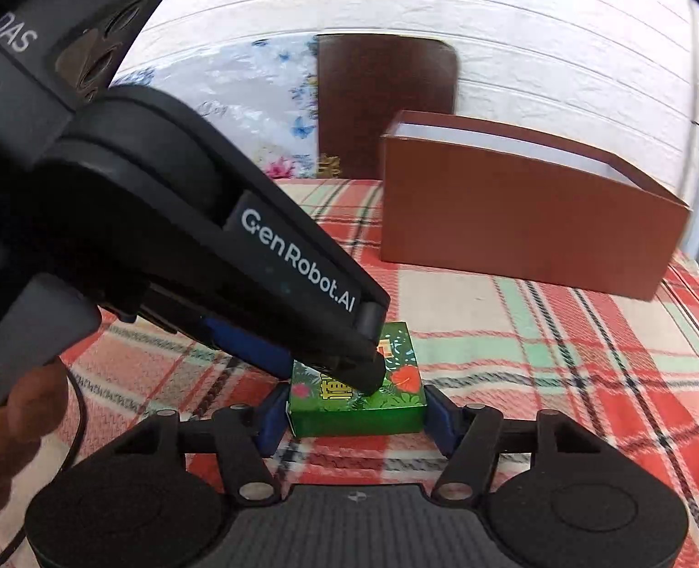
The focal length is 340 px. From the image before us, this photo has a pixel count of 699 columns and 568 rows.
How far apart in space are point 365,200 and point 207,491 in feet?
1.245

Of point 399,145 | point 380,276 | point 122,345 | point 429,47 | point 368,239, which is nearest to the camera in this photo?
point 122,345

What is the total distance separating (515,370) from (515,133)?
30.7cm

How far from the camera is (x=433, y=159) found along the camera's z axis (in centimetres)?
22.1

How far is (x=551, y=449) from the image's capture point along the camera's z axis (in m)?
0.061

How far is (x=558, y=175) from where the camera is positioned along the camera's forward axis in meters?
0.201

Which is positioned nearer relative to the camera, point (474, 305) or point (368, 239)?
point (474, 305)

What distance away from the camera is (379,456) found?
127 mm

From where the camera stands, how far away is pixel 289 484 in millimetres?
116

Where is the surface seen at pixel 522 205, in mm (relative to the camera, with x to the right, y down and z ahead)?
(127, -60, 223)

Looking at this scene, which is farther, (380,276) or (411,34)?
(411,34)

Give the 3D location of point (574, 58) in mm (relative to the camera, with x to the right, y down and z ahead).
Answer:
(348, -369, 357)

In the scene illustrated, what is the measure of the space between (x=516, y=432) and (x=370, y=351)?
48mm

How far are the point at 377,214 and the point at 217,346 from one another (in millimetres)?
262

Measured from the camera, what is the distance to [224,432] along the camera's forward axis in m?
0.076

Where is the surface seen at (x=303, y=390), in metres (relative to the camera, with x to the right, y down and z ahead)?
(-0.018, 0.040, 0.124)

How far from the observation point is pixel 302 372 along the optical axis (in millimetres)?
132

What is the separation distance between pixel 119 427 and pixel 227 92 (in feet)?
1.710

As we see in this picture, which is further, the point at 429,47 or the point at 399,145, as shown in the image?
the point at 429,47

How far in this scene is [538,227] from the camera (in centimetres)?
23.0

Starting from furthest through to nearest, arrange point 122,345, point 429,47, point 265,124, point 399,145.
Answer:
1. point 265,124
2. point 429,47
3. point 399,145
4. point 122,345

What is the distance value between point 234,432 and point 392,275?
0.200 meters

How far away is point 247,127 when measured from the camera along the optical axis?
1.625 feet
